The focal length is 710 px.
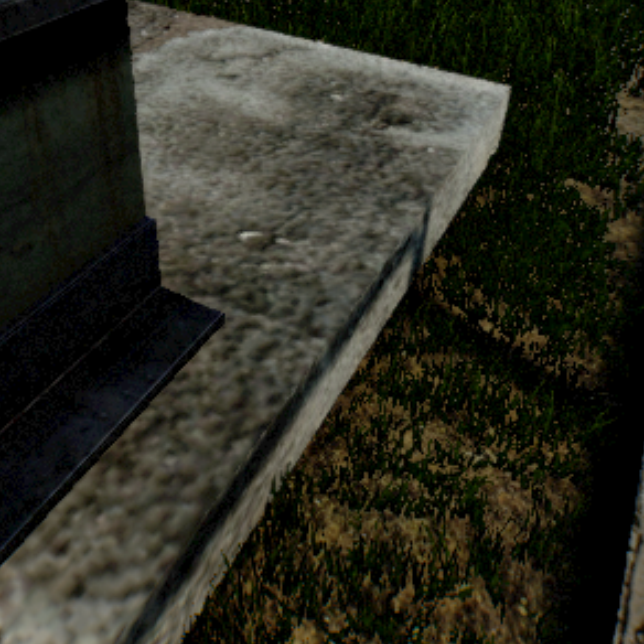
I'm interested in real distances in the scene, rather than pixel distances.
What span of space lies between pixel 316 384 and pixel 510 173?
8.98ft

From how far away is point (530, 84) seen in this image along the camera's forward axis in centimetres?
609

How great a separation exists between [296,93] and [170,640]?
334 cm

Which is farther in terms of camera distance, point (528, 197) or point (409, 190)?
point (528, 197)

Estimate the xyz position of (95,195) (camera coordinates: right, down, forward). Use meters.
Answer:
(-0.83, -0.47, 2.50)

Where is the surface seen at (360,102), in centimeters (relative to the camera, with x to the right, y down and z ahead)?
(26, -149, 460)

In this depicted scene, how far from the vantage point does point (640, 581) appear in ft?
9.64

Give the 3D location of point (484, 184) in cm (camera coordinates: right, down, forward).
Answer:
(114, -100, 499)

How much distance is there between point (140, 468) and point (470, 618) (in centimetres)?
139

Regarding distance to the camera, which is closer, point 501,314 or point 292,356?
point 292,356

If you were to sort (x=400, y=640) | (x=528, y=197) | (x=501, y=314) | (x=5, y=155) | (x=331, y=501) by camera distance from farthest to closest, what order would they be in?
(x=528, y=197), (x=501, y=314), (x=331, y=501), (x=400, y=640), (x=5, y=155)

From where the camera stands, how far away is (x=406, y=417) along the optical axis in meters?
3.62

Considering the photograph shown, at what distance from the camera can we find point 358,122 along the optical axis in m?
4.38

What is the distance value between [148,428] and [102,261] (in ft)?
2.07

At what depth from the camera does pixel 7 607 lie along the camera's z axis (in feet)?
7.04

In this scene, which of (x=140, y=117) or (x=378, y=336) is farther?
(x=140, y=117)

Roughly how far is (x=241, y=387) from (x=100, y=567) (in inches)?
31.3

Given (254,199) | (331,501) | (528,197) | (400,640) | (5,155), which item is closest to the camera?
(5,155)

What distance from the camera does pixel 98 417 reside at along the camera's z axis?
8.42ft

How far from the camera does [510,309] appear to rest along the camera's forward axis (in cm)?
413

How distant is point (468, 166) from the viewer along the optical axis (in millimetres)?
4463

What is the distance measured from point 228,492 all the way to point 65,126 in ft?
4.41

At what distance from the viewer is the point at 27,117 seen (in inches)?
80.6
